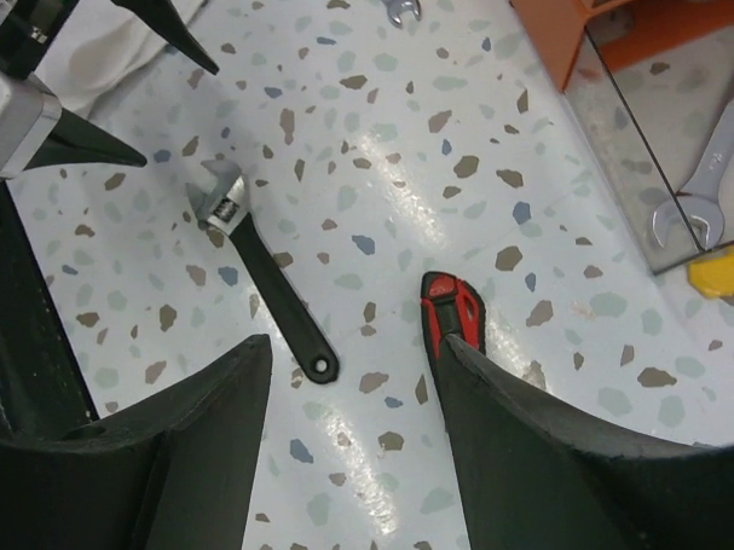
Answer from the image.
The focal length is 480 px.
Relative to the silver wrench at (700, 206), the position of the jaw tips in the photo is lower.
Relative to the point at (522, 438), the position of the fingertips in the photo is higher.
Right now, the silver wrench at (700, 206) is 0.27 m from the gripper tips.
